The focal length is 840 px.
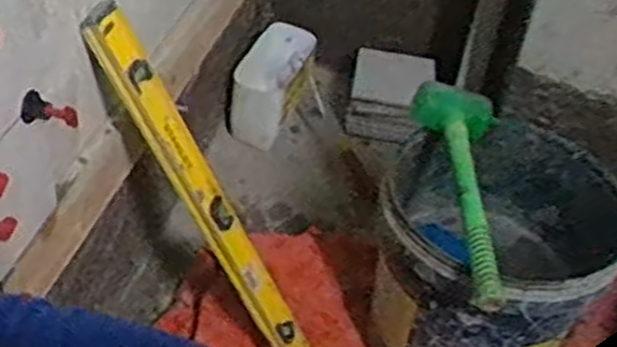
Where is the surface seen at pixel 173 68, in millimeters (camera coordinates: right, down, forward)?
(-196, -152, 1205)

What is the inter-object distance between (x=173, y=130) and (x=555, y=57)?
63.0 cm

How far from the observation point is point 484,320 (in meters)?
1.041

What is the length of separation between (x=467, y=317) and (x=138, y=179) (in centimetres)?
48.0

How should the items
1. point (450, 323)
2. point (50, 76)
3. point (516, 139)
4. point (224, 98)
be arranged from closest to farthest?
point (50, 76)
point (450, 323)
point (516, 139)
point (224, 98)

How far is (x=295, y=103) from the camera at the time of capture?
5.397ft

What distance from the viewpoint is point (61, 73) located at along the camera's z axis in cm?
85.2

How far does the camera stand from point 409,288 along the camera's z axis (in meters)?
1.101

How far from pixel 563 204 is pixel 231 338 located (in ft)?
1.725

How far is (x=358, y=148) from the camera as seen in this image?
165.8cm

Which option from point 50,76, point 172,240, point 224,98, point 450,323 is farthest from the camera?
point 224,98

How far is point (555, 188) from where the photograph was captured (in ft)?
4.069

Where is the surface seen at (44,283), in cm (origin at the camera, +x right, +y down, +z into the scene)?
(-29.2, 12.1, 90.8)

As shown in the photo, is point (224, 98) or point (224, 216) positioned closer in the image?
point (224, 216)

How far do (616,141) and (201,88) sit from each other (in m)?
0.721

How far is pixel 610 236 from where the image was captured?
1274mm

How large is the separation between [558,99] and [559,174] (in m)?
0.175

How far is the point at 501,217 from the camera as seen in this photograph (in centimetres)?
126.9

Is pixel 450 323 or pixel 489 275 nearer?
pixel 489 275

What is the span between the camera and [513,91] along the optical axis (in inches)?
54.30

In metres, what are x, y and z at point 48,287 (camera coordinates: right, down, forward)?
(-0.293, 0.128, 0.926)

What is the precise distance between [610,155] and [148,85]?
823 millimetres

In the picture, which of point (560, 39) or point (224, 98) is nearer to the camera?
point (560, 39)
